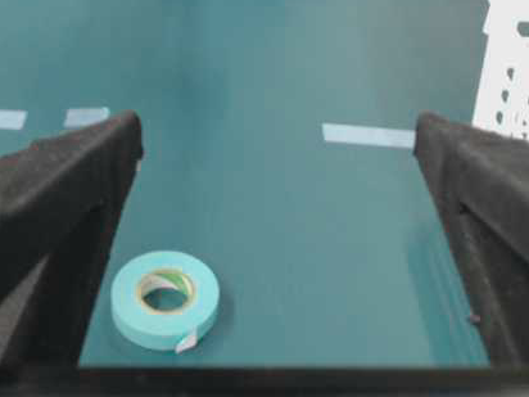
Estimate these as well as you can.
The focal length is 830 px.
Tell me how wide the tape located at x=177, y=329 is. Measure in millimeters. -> 53
